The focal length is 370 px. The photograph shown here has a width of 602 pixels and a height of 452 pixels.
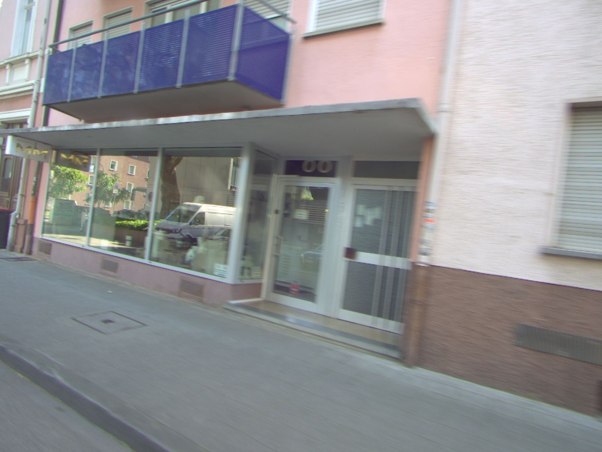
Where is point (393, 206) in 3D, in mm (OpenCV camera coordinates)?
(1327, -263, 5357)

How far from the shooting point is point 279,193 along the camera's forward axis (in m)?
6.49

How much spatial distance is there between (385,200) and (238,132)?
232 cm

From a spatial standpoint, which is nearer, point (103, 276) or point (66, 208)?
point (103, 276)

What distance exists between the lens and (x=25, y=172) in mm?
9530

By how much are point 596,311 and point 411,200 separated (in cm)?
238

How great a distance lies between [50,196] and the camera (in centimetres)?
903

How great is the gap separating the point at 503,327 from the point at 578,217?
1.30 metres

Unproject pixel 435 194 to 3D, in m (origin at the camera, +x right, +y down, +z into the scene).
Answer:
(1.54, -0.35, 4.26)

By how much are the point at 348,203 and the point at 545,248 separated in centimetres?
271

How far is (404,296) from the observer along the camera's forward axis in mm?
5191

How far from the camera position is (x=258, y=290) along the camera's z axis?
6.34 meters

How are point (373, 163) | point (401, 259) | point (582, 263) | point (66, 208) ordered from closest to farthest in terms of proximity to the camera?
point (582, 263), point (401, 259), point (373, 163), point (66, 208)

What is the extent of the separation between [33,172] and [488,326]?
1063 cm

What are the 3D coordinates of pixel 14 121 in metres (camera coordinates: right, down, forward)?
(-7.99, -2.80, 10.39)

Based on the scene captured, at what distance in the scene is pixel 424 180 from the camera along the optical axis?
440 cm

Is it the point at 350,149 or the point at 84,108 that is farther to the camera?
the point at 84,108

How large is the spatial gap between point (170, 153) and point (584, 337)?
7.22 metres

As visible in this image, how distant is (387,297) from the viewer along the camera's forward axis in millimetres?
5371

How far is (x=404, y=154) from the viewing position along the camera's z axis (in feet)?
17.3

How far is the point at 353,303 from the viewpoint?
5.97 metres

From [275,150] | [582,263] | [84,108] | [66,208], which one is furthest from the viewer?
[66,208]

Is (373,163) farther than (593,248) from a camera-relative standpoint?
Yes
